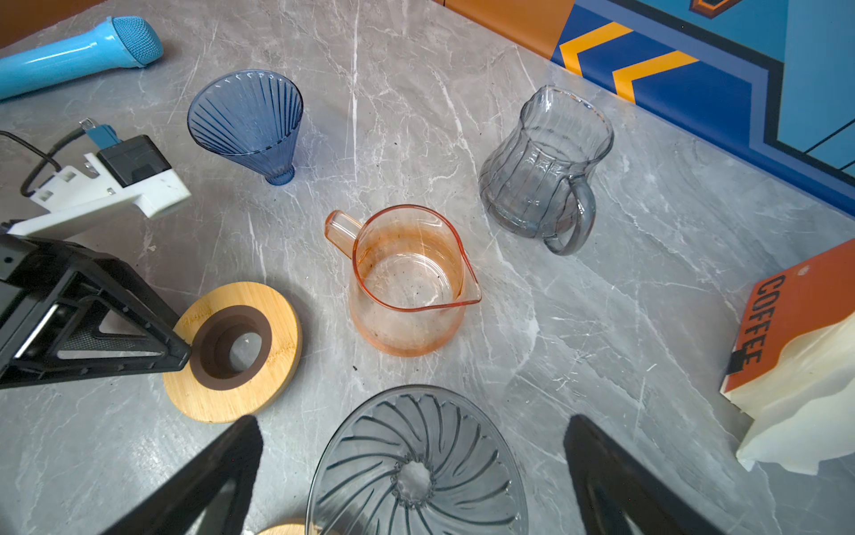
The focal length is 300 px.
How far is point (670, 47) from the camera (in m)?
0.369
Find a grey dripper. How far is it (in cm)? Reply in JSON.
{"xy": [417, 468], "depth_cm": 21.9}
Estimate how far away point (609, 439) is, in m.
0.081
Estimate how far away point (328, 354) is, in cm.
25.8
